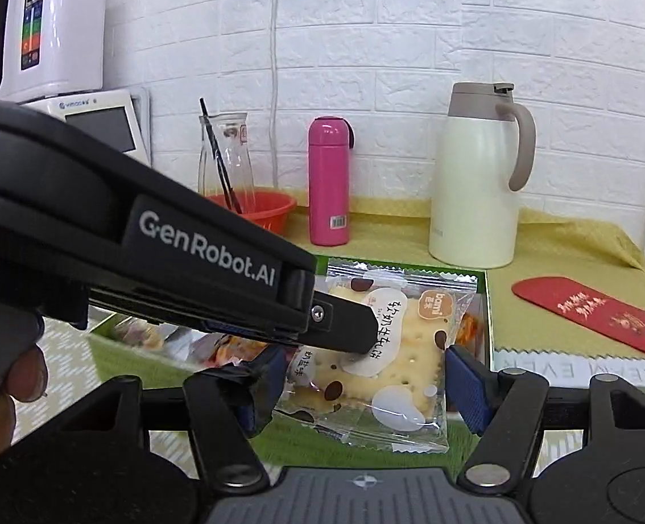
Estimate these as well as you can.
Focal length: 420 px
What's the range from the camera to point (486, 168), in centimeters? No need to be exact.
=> 53 centimeters.
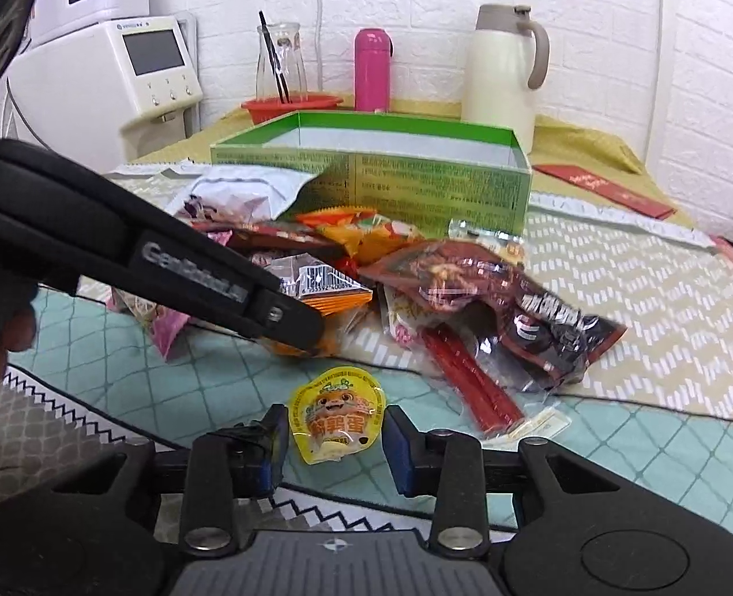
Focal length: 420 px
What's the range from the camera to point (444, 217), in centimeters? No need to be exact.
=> 34 centimeters.
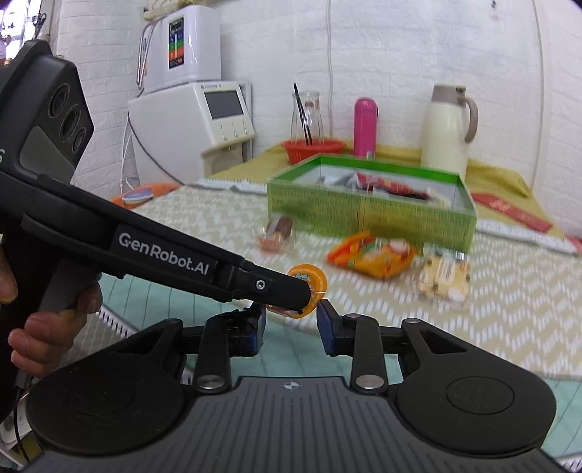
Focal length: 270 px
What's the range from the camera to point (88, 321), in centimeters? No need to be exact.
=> 21 centimeters.
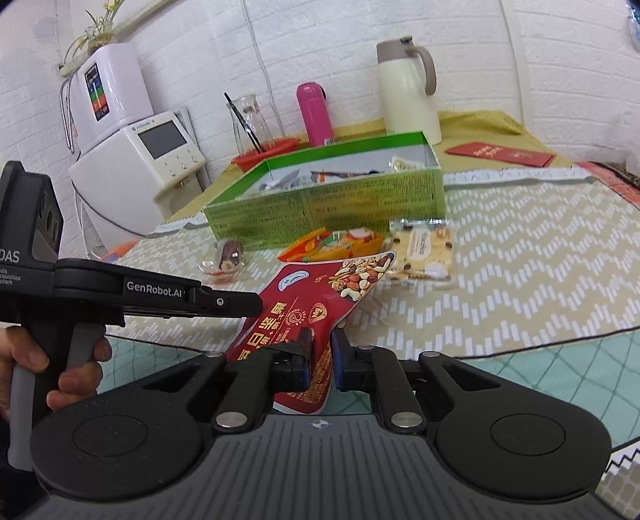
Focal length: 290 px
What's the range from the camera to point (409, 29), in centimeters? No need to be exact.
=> 55 centimeters.
